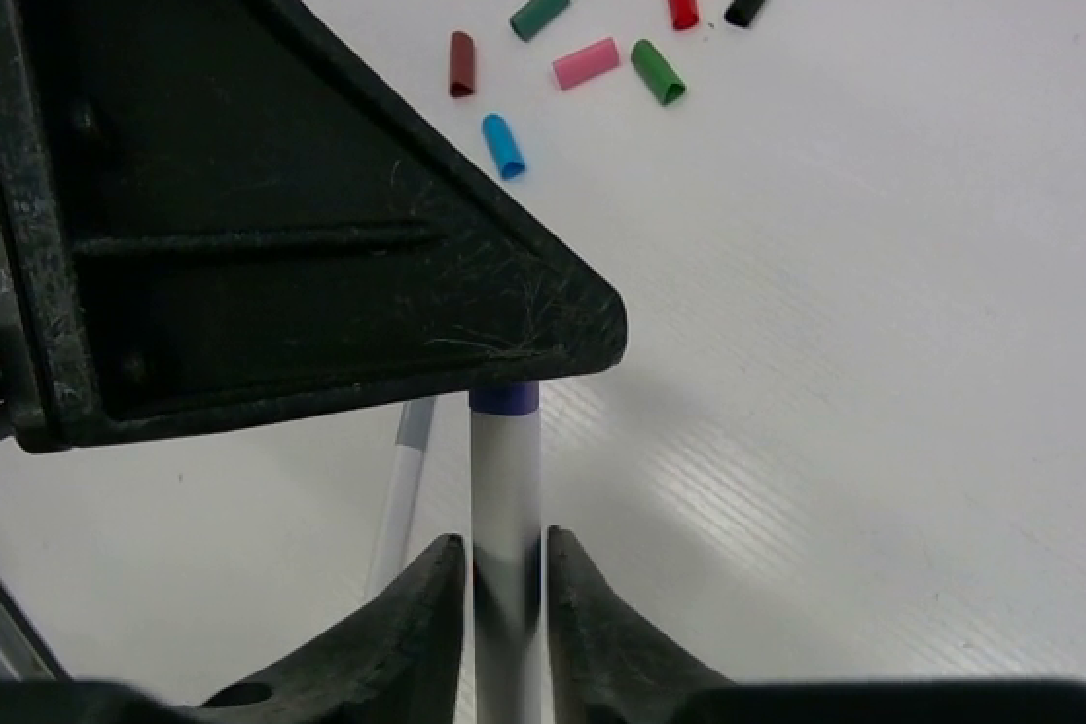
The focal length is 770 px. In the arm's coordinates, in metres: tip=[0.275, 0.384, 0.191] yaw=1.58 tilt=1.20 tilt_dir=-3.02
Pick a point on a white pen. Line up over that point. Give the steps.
White pen: pixel (503, 411)
Spot straight below the gripper: (504, 550)
Offset right in the image ≈ 0.005 m
Offset up in the image ≈ 0.021 m
Image right, in the arm's axes = (cos(yaw), sin(yaw)) = (cos(1.58), sin(1.58)) = (-0.009, 1.000)
Image up, in the arm's axes = (-sin(yaw), cos(yaw)) = (-1.000, -0.009)
Move = offset right × image right + offset up × image up = 0.005 × (-0.009, 1.000) + 0.021 × (-1.000, -0.009) = (-0.021, 0.005) m
New position = tip + move = (0.275, 0.384) + (-0.021, 0.005) = (0.254, 0.389) m
Length of the move = √((-0.021)² + 0.005²) = 0.022 m
Already lined up (within 0.02 m)? 0.022 ≥ 0.02, so no
